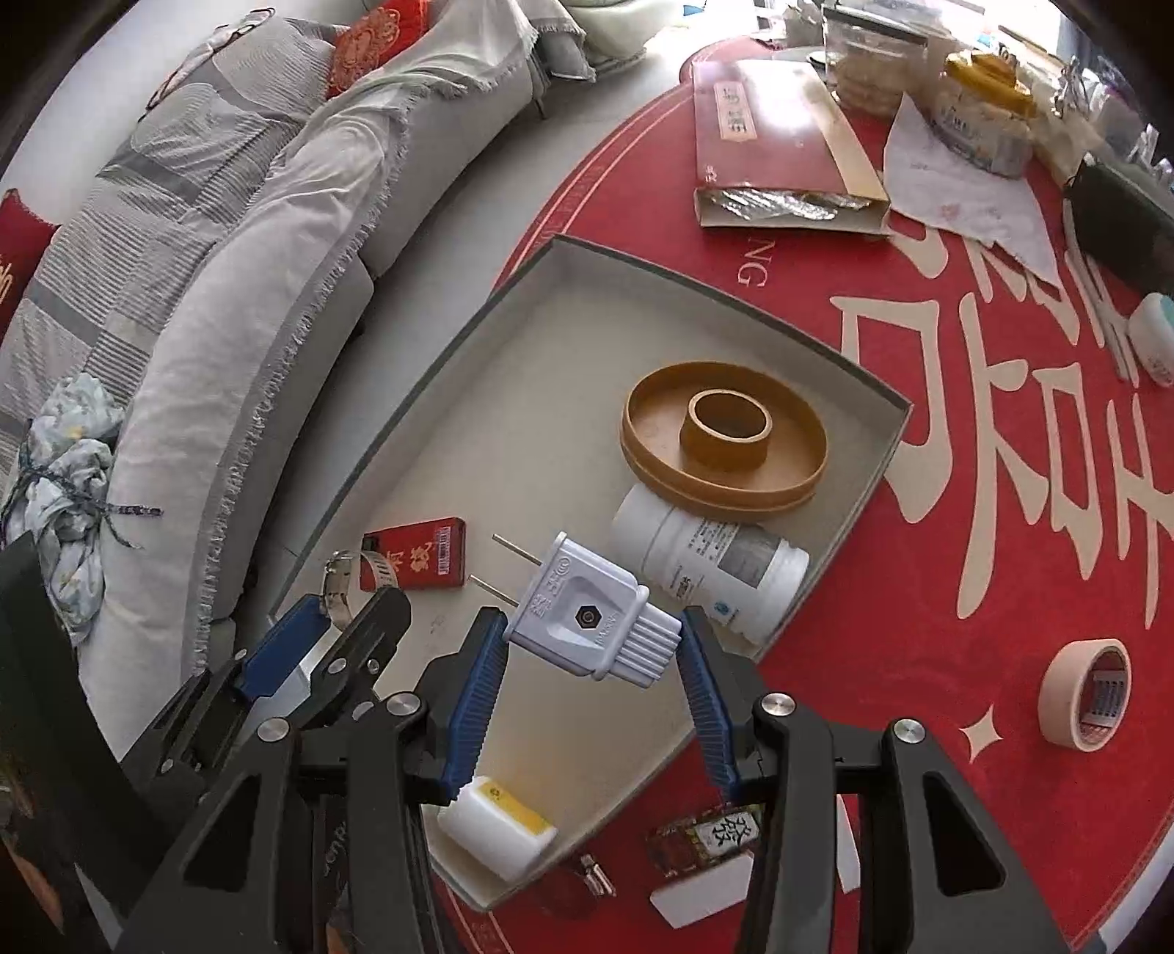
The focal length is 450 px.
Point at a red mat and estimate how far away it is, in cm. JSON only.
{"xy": [954, 588], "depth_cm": 15.1}
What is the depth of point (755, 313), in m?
0.179
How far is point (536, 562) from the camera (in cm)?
20.9
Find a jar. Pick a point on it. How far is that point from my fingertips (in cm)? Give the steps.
Where the fingertips would meet: at (595, 625), depth ≈ 12.9 cm
Jar: at (709, 562), depth ≈ 14.8 cm
Forward = object depth - fingertip depth = 14.8 - 12.9 = 1.9 cm
Right of the fingertips ≈ 3.8 cm
Down from the fingertips ≈ -1.6 cm
Straight-line distance = sqrt(forward^2 + right^2 + down^2) = sqrt(1.9^2 + 3.8^2 + (-1.6)^2) = 4.5 cm
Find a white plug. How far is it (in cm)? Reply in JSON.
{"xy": [591, 621], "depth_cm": 11.0}
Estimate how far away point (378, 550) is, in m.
0.228
